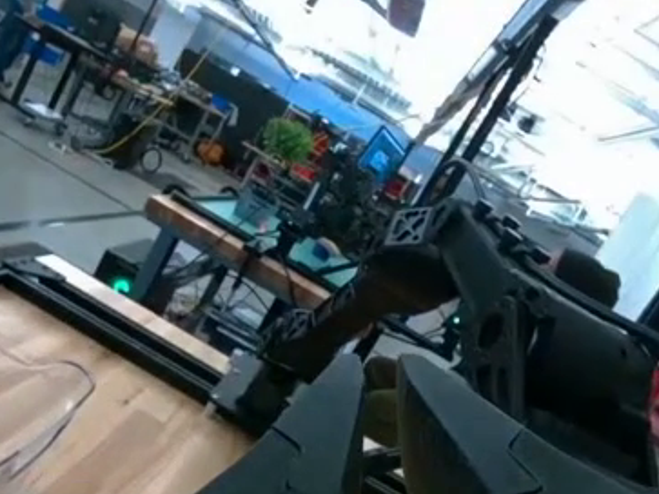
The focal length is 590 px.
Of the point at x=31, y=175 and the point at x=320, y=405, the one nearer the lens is the point at x=320, y=405.
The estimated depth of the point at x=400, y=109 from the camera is 5.15 m.
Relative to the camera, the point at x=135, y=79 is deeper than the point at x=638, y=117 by 0.76 m.
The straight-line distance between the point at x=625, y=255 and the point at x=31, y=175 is 4.71 m.
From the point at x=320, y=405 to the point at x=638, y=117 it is 5.29 m.
